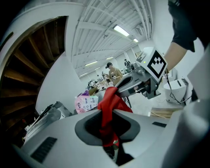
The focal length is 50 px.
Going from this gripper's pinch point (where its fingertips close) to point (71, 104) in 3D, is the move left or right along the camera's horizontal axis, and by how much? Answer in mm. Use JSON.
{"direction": "left", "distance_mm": 1046}

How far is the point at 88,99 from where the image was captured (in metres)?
0.510

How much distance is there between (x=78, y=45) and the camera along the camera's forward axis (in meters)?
1.532

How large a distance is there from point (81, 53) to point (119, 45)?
2.864 metres

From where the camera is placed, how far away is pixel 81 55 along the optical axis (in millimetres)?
2283

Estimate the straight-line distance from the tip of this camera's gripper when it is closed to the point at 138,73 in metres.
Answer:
0.127

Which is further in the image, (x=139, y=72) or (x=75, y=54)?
(x=75, y=54)

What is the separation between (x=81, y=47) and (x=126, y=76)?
2.465 metres

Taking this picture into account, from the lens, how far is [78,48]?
65.33 inches

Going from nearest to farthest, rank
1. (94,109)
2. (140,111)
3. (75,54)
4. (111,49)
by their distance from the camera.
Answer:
(94,109), (140,111), (75,54), (111,49)

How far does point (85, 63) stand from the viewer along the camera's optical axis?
356.5cm

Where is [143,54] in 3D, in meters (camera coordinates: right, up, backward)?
(0.114, 0.088, -0.113)

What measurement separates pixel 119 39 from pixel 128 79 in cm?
350.8

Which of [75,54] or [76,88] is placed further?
[75,54]

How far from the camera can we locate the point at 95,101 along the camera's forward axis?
51.6 cm

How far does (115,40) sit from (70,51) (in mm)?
2510

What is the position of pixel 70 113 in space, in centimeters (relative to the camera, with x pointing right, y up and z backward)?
(-89.1, -76.4, -100.7)

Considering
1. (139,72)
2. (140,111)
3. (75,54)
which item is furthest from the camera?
(75,54)

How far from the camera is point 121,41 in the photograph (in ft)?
8.609

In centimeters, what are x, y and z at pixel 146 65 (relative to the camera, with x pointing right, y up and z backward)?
(9.7, 4.5, -9.2)

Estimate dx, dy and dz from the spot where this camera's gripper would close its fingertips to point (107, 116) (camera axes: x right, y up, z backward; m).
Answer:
(-0.003, -0.017, 0.012)

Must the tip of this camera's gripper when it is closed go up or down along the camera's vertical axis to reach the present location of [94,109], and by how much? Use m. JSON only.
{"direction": "down", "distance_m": 0.198}

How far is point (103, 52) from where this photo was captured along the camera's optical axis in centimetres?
330.4

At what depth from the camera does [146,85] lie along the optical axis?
0.387 feet

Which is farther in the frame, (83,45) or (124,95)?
(83,45)

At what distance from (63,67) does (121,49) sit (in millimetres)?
4692

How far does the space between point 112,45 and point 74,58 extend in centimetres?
244.7
